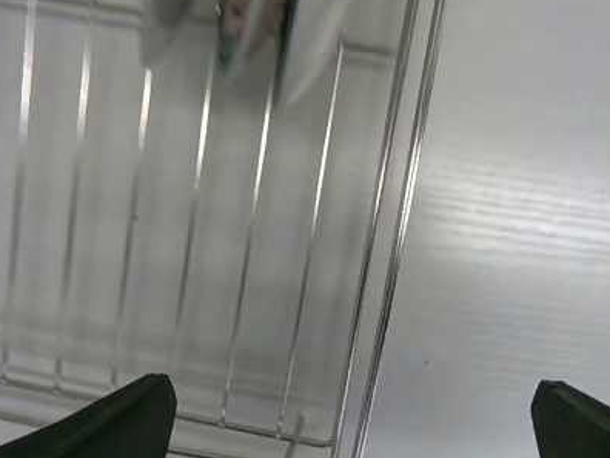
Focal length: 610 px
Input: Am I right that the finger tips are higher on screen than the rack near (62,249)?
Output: No.
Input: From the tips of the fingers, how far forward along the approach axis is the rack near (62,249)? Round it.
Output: About 0.15 m, forward only.
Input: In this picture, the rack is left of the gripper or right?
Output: left
